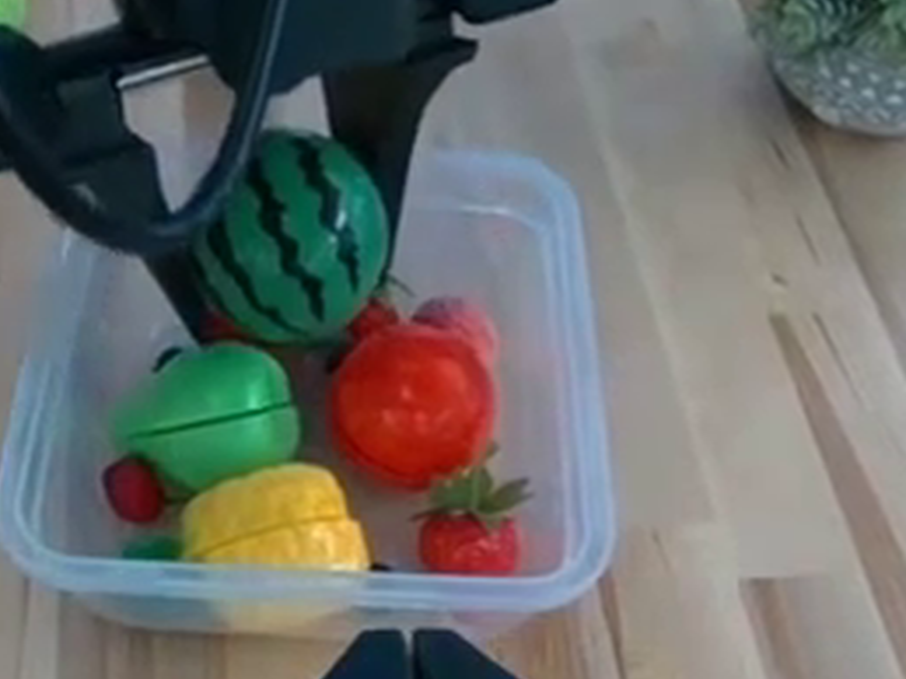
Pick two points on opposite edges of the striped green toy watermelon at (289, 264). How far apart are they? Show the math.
Real size ≈ 6.3 cm
Endpoints: (245, 339), (355, 156)
Size in pixels = sqrt((355 - 245)^2 + (339 - 156)^2) = 214 px
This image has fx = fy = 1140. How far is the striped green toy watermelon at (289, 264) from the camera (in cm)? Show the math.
Depth = focal length * real size / size in pixels = 1140 * 6.3 / 214 = 33.6 cm
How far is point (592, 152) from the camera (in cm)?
48.5
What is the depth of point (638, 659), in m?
0.357
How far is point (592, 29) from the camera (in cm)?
53.0
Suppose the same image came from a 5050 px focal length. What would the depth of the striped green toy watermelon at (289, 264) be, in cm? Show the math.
Depth = focal length * real size / size in pixels = 5050 * 6.3 / 214 = 148.7 cm
